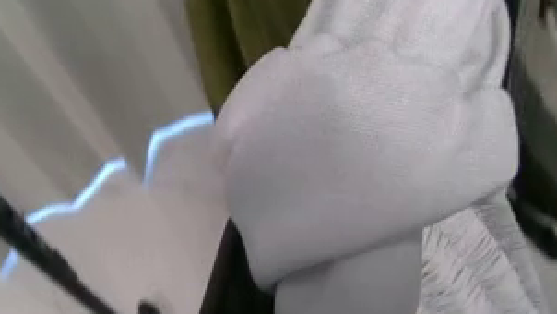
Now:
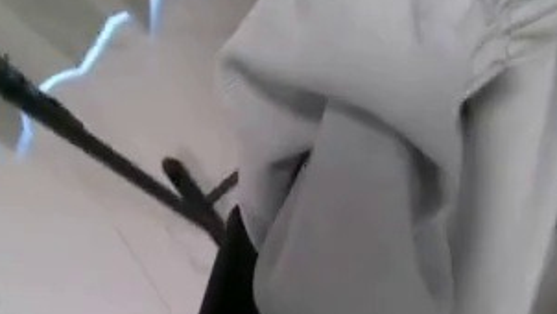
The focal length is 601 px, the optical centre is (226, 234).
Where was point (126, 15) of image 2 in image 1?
[123, 164]
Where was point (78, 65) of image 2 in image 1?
[72, 201]
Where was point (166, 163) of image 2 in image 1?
[142, 306]
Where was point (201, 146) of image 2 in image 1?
[176, 295]
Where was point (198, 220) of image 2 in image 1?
out of view
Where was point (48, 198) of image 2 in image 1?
out of view
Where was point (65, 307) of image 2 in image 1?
out of view
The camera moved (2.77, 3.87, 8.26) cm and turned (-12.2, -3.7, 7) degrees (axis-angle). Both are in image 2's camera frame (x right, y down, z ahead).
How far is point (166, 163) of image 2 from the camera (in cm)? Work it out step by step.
Match in image 1: (142, 306)
Lens distortion: small
Without the rotation = (142, 306) rotated by (12.2, 3.7, -7) degrees = (183, 185)
Disparity in y = 185 - 163 = 22 px
Pixels from centre = 185 - 234 = -49 px
Depth = (focal length * move down - pixels from centre * move ahead) / disparity = (601 * 3.87 - (-49) * 8.26) / 22 = (2325.87 - (-404.74)) / 22 = 2730.61 / 22 = 124.1 cm
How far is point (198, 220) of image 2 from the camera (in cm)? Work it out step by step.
Match in image 1: out of view, so can't triangulate
Depth ≈ 104.7 cm
